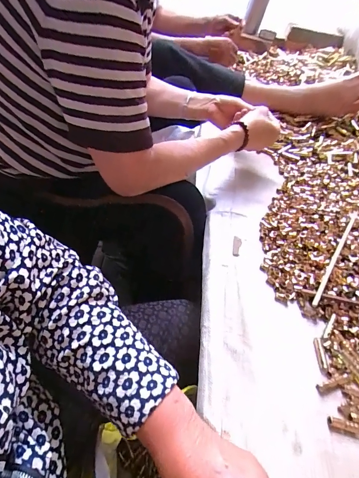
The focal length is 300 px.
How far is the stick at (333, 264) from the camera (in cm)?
48.1
